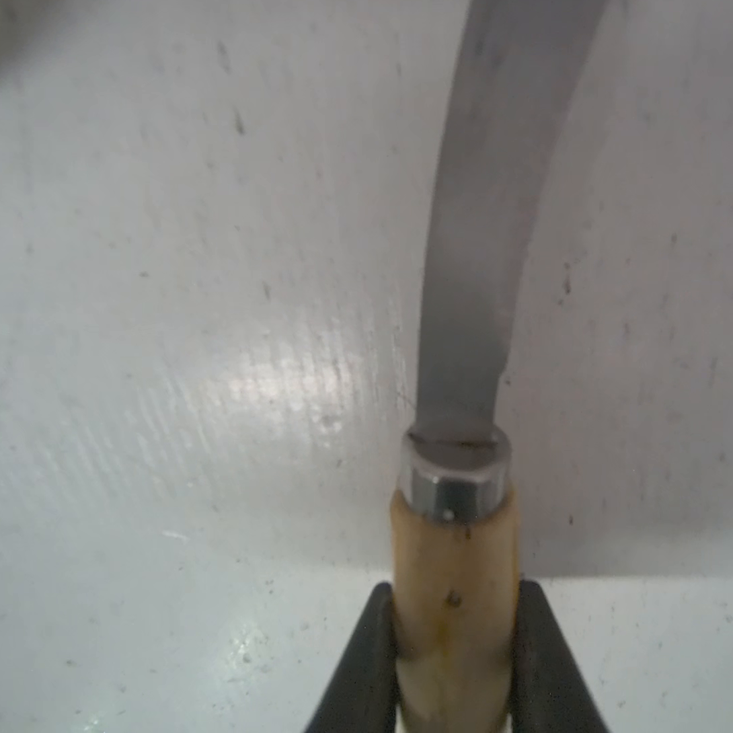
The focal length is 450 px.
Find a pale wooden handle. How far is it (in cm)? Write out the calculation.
Position in the image: (456, 563)
Edge pixels: (394, 612), (515, 610)
Size in the image = sqrt((515 - 394)^2 + (612 - 610)^2) = 121 px
Actual size: about 1.9 cm
Distance from the camera = focal length * actual size / size in the image = 450 * 1.9 / 121 = 7.1 cm
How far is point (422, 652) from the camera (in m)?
0.070
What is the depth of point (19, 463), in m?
0.093
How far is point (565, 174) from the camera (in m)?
0.069
